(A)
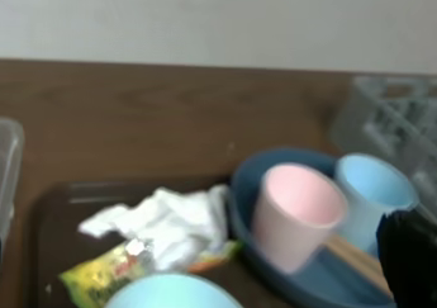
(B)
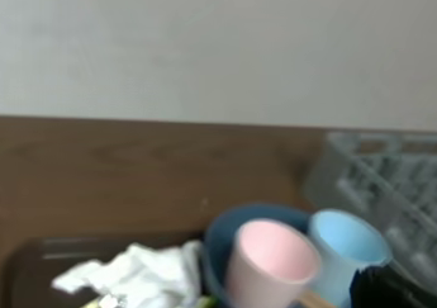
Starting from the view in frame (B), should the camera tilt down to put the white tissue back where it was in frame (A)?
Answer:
yes
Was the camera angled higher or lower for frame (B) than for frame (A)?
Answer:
higher
